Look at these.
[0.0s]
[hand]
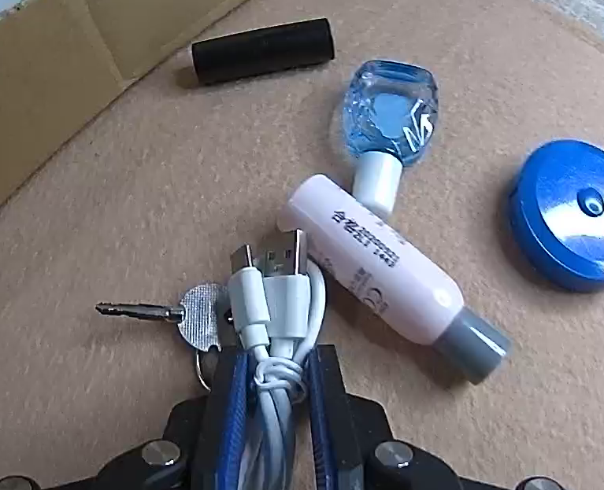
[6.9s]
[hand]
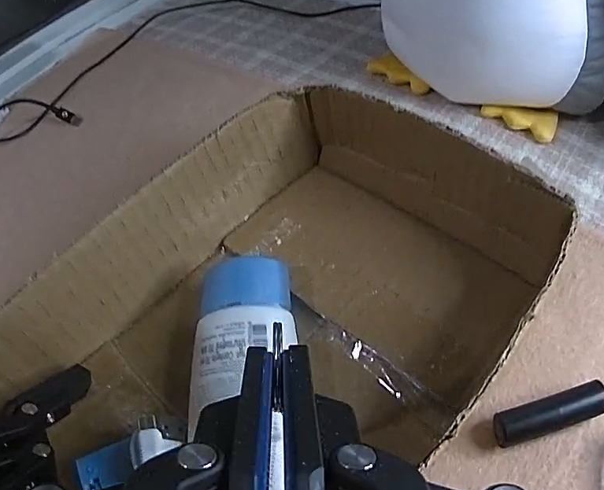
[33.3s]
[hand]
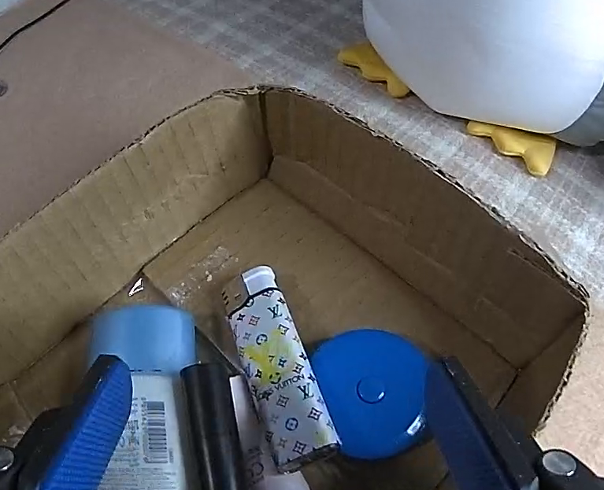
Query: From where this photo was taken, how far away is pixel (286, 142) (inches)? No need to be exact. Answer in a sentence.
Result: Relative to the camera, pixel (286, 142) sits at a depth of 9 inches.
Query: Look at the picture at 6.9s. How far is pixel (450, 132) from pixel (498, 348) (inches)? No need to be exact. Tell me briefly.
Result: From pixel (450, 132) to pixel (498, 348) it is 4 inches.
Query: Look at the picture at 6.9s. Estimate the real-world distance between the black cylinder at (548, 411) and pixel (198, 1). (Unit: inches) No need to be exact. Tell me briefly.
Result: The black cylinder at (548, 411) and pixel (198, 1) are 21 inches apart.
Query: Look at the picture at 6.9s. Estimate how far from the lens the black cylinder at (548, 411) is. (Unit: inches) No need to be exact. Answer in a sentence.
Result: From the lens, the black cylinder at (548, 411) is about 7 inches away.
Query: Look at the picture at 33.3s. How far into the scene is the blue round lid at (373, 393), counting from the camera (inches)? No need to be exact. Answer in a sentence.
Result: From the look of it, the blue round lid at (373, 393) is 7 inches from the camera.
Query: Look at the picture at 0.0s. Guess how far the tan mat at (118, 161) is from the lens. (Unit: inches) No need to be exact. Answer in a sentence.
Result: The tan mat at (118, 161) has a depth from the camera of 6 inches.
